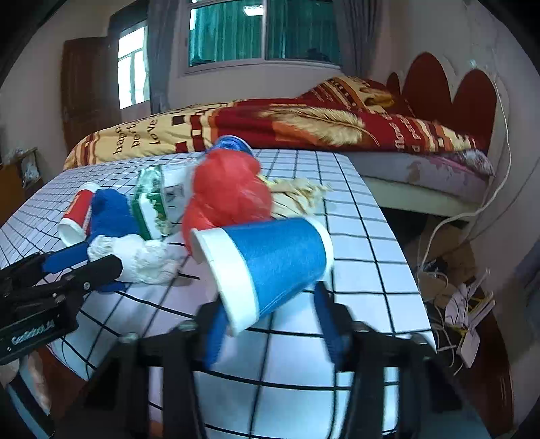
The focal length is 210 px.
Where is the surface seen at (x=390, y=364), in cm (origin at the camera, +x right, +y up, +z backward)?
(4.8, -5.3, -6.1)

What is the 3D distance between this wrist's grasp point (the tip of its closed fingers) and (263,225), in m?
0.041

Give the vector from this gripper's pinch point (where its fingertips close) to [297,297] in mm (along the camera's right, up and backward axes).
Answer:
(18, -14, -25)

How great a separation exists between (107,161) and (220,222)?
740 millimetres

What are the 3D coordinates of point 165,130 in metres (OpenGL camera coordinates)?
(-0.329, 0.312, -0.521)

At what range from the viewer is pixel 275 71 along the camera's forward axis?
151.2 cm

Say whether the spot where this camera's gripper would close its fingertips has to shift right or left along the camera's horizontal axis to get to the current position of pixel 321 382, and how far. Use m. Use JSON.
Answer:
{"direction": "right", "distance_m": 0.028}

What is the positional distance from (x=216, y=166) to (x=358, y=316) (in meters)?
0.155

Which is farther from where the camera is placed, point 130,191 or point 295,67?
point 295,67

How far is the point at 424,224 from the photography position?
2.423ft

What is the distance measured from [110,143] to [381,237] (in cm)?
88.1

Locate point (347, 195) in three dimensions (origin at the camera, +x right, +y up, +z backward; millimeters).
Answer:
(111, 54, -291)

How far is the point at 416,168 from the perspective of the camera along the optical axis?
514mm

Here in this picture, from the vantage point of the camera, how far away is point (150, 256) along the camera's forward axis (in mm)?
151

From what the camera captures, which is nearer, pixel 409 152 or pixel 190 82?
pixel 409 152

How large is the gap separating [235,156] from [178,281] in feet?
0.383

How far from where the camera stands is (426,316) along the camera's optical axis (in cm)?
12.5

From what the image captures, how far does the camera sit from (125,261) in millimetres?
141

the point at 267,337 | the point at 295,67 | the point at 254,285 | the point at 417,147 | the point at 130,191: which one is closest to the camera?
the point at 254,285

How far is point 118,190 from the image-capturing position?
34.4 cm

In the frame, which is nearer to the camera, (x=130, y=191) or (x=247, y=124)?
(x=130, y=191)

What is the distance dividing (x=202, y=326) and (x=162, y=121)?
26.47 inches

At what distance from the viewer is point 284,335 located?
5.03 inches

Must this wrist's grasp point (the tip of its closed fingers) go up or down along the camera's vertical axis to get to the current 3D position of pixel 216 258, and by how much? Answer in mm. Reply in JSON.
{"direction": "up", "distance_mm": 23}

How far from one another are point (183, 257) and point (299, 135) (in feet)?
1.430

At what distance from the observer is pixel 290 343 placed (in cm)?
12.2

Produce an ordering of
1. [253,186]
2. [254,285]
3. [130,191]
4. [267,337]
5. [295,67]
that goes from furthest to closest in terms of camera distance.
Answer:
[295,67], [130,191], [253,186], [267,337], [254,285]
